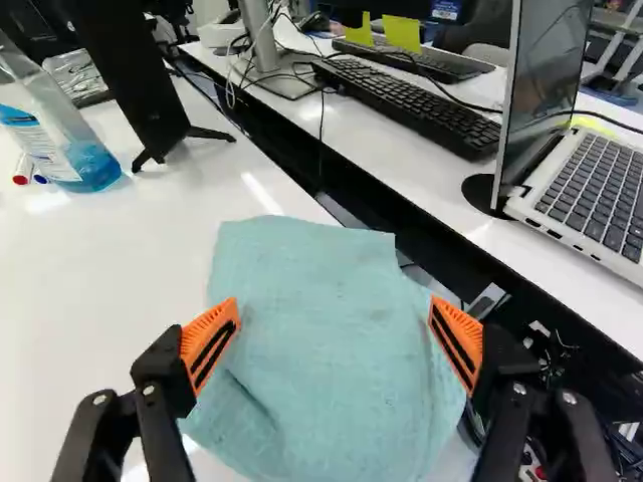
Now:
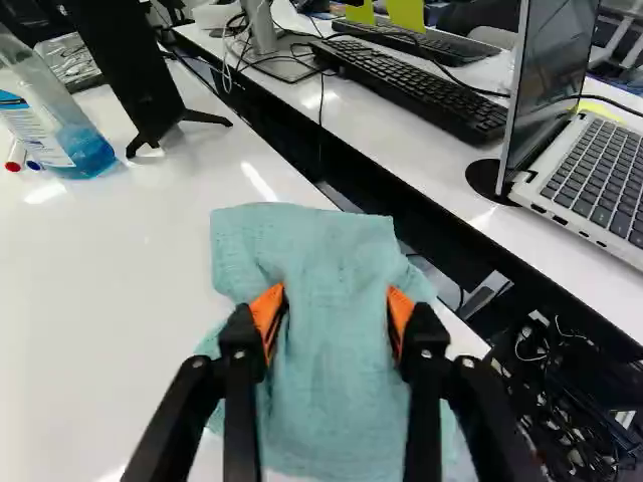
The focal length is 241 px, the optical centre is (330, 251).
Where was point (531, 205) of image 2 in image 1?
[526, 219]
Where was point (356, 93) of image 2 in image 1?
[355, 110]
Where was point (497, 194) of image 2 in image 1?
[492, 208]
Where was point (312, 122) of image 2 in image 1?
[313, 137]
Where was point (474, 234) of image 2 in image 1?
[472, 248]
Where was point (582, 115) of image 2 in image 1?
[575, 130]
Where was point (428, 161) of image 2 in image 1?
[425, 175]
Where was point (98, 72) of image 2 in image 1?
[105, 88]
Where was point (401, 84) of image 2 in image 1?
[398, 102]
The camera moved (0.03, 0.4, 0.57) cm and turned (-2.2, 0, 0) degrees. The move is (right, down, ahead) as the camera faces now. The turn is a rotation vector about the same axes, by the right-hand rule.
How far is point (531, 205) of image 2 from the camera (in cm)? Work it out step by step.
Match in image 1: (526, 219)
Lens distortion: small
With the camera's turn undone = (526, 219) rotated by (2.2, 0, 0) degrees = (527, 210)
Parallax in y = 210 - 205 = 5 px, too small to triangulate
Estimated depth ~ 24.7 cm
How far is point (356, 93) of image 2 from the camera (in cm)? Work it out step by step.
Match in image 1: (355, 110)
Lens distortion: small
With the camera's turn undone = (355, 110) rotated by (2.2, 0, 0) degrees = (356, 97)
Parallax in y = 97 - 93 = 4 px, too small to triangulate
Estimated depth ~ 43.9 cm
